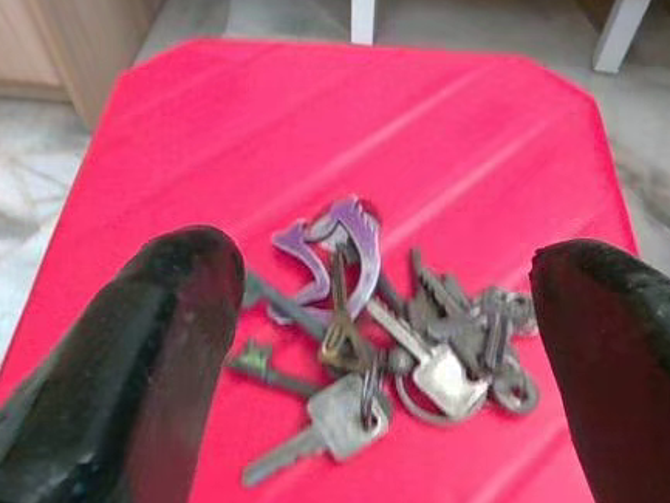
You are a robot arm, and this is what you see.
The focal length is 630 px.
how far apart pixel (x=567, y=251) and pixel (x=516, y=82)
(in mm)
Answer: Approx. 261 mm.
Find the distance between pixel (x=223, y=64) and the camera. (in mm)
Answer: Approx. 341 mm.
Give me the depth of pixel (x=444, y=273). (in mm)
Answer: Approx. 257 mm.
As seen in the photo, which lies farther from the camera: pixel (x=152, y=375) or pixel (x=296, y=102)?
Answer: Pixel (x=296, y=102).
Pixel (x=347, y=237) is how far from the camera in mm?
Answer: Approx. 261 mm.
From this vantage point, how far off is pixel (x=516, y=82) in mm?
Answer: Approx. 331 mm.
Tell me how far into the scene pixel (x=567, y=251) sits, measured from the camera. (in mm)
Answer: Approx. 93 mm.
